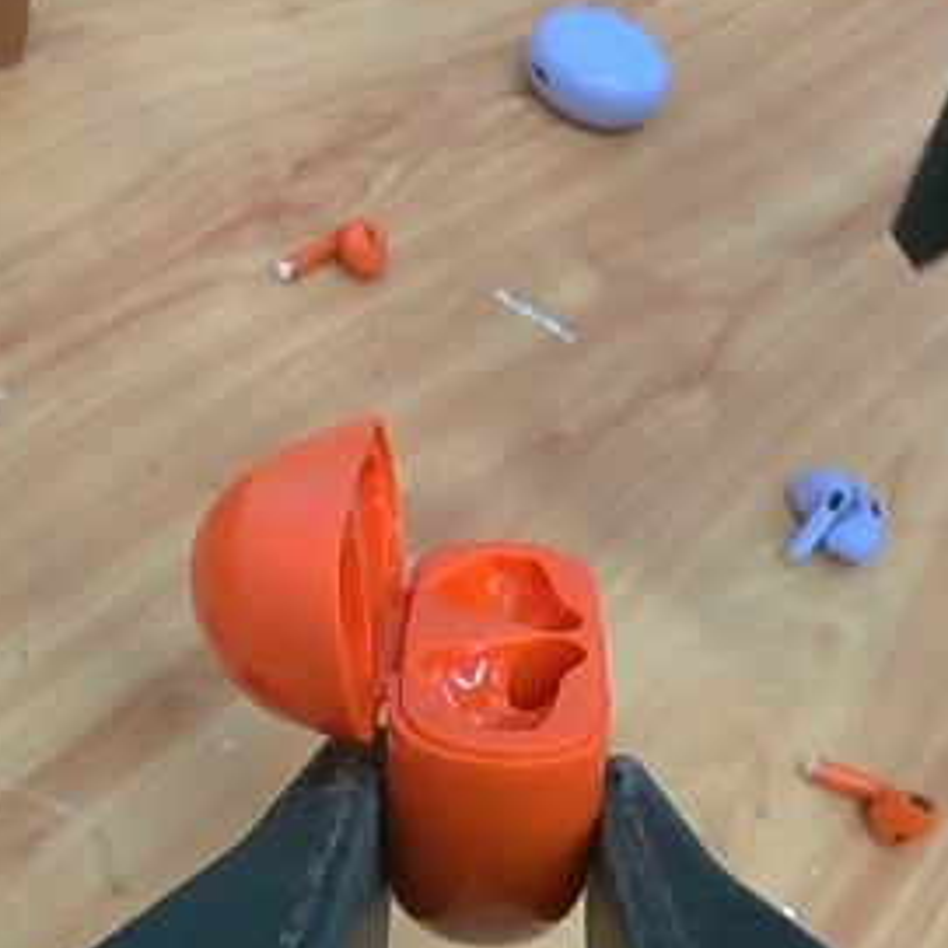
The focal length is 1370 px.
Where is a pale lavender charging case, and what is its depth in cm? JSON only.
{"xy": [596, 68], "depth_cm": 45.2}
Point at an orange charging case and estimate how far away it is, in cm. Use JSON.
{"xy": [470, 662], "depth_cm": 12.7}
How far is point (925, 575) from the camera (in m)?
0.39
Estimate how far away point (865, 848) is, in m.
0.33
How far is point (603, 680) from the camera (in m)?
0.12
